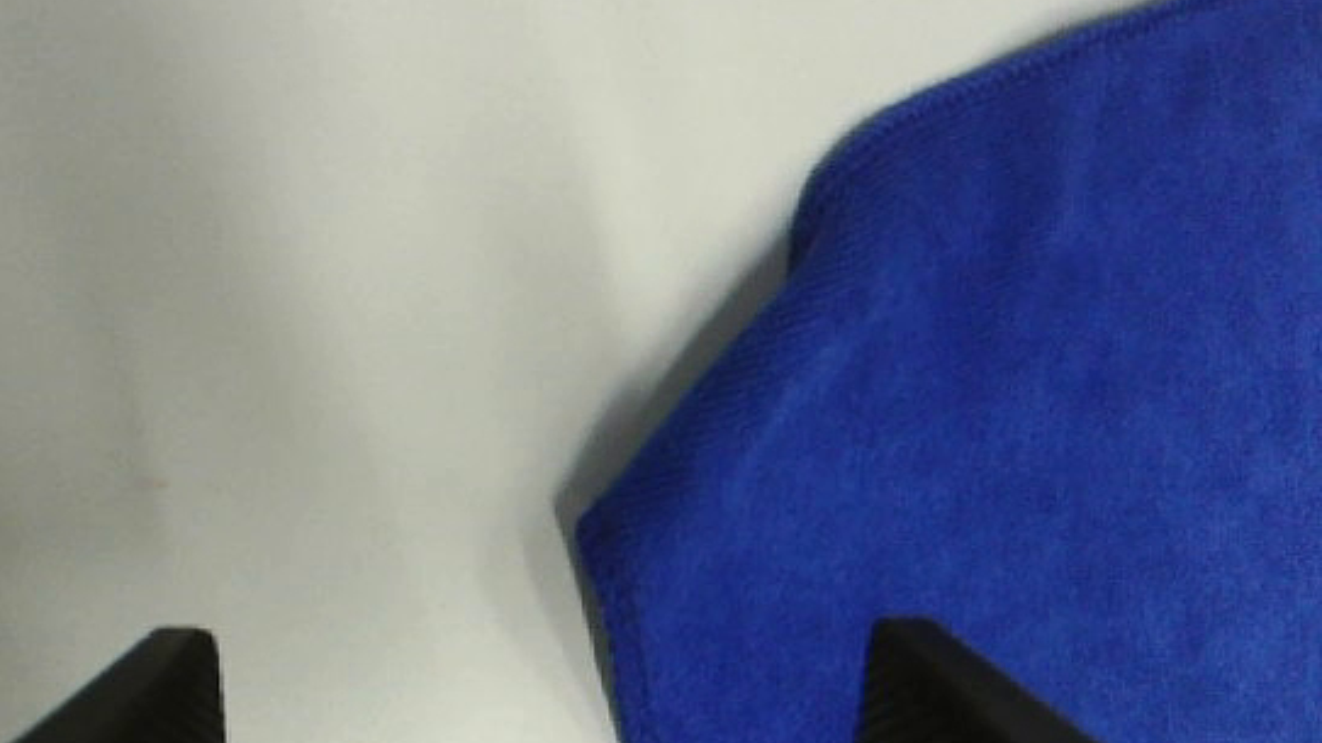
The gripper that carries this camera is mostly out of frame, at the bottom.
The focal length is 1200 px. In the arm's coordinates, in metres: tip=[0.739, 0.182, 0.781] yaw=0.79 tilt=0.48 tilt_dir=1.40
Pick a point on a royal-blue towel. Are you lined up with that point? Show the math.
Royal-blue towel: at (1016, 412)
Where the gripper would land: (380, 580)
Error right in the picture ≈ 0.113 m
Error up in the picture ≈ 0.021 m
Picture right, in the arm's axes = (cos(yaw), sin(yaw)) = (cos(0.79), sin(0.79)) = (0.704, 0.710)
Picture up, in the arm's axes = (-sin(yaw), cos(yaw)) = (-0.710, 0.704)
Move = error right · picture right + error up · picture up = 0.113 · (0.704, 0.710) + 0.021 · (-0.710, 0.704) = (0.065, 0.095) m
New position = tip + move = (0.739, 0.182) + (0.065, 0.095) = (0.804, 0.277) m
Length of the move = √(0.065² + 0.095²) = 0.115 m
Lined up (within 0.02 m)? 0.115 ≥ 0.02, so no
